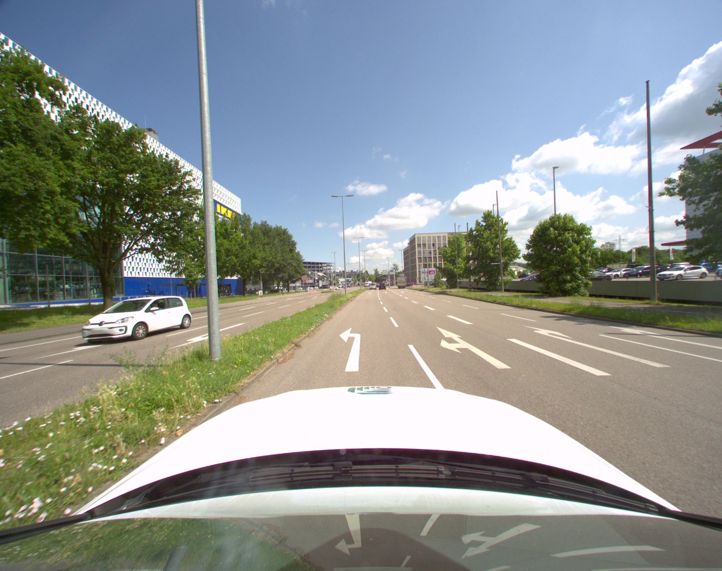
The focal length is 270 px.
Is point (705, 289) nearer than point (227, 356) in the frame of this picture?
No

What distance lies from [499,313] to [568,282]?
11421mm

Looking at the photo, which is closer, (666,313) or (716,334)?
(716,334)

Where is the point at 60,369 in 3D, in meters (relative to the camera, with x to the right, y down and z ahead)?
(-6.48, 1.79, 5.73)

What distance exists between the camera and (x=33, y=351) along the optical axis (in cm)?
866

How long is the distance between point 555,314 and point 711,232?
5.94 m

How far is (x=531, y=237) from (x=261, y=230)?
5973cm

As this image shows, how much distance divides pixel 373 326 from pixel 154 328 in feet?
26.4

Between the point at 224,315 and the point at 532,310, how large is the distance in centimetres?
1960

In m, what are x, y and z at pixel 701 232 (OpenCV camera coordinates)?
(13.32, -2.01, 10.73)

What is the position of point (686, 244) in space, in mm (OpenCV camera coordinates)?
(13770, -1647, 11610)

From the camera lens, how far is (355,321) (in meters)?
11.8

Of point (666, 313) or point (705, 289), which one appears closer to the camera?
point (666, 313)

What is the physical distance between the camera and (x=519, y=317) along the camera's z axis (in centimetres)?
1242

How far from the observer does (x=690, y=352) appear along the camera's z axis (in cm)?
588

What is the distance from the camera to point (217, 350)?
498cm

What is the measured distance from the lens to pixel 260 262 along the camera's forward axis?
52884 mm

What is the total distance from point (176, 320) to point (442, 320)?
1104cm

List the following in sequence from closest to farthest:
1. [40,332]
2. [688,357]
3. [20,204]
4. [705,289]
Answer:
[688,357]
[20,204]
[40,332]
[705,289]

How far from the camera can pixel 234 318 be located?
15.8 metres

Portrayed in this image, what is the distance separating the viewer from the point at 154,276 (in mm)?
46828

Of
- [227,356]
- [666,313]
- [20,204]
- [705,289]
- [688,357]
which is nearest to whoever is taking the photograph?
[227,356]

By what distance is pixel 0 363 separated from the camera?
22.9 feet
